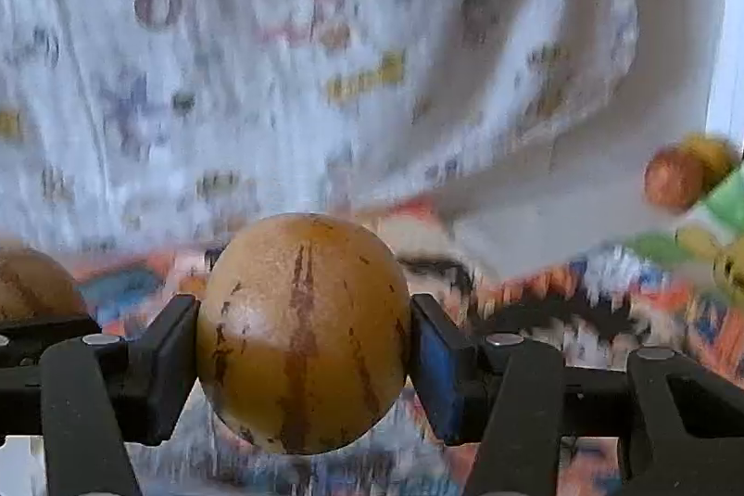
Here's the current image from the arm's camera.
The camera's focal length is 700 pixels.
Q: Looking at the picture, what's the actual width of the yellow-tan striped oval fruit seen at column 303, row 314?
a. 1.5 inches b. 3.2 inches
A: a
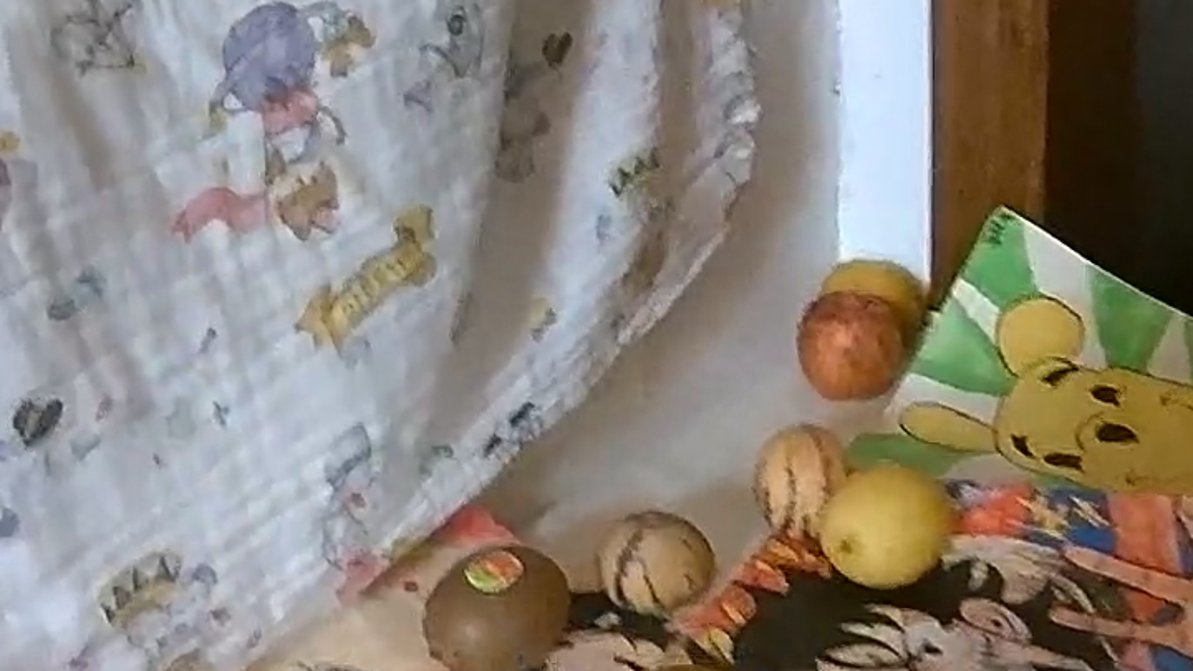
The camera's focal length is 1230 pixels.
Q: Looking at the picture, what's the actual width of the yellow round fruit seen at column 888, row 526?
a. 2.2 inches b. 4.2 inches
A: a
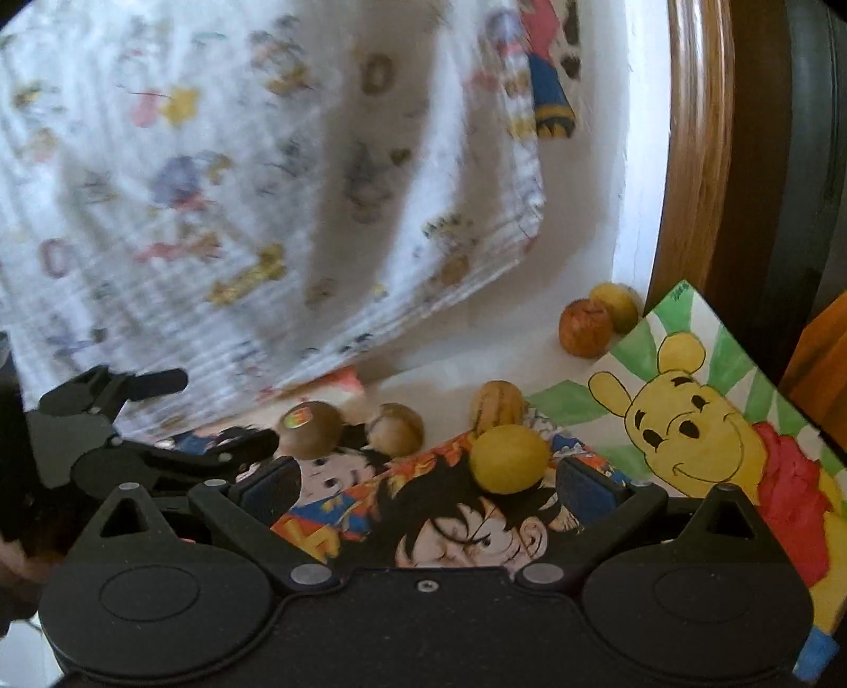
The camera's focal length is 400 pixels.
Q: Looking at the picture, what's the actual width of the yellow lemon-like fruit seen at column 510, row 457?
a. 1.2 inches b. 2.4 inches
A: b
